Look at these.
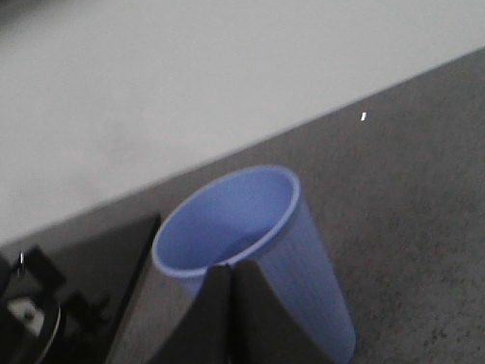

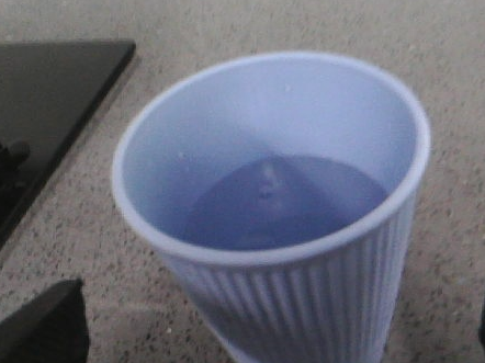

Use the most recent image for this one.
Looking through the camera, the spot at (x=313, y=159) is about 18.8 cm away.
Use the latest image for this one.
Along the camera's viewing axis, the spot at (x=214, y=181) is 18.5 cm out.
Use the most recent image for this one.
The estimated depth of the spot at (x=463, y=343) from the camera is 20.3 cm.
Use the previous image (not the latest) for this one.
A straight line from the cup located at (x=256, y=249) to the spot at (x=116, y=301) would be 25.8 cm long.
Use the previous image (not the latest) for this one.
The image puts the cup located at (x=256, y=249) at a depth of 20.3 cm.
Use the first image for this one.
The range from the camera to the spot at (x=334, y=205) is 40.3 cm.
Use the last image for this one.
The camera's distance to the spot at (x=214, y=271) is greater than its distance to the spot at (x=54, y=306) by 2.8 cm.
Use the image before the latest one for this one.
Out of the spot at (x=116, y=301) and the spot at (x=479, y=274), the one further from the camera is the spot at (x=116, y=301).
